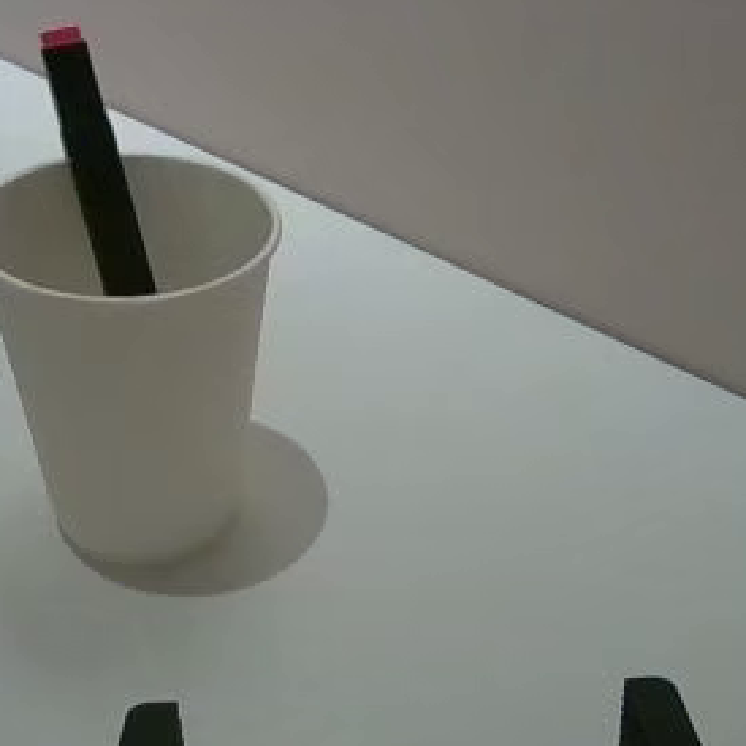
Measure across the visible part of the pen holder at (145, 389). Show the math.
Actual size ~ 7.5 cm
Edge pixels: (4, 341), (253, 378)
Size in pixels = sqrt((253 - 4)**2 + (378 - 341)**2) = 252 px
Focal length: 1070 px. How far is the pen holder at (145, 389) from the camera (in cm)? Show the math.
Distance from the camera = focal length * actual size / size in pixels = 1070 * 7.5 / 252 = 31.8 cm
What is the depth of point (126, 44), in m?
0.628
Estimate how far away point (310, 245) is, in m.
0.542
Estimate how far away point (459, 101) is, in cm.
49.3
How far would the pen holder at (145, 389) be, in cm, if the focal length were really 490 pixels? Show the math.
Distance from the camera = focal length * actual size / size in pixels = 490 * 7.5 / 252 = 14.6 cm
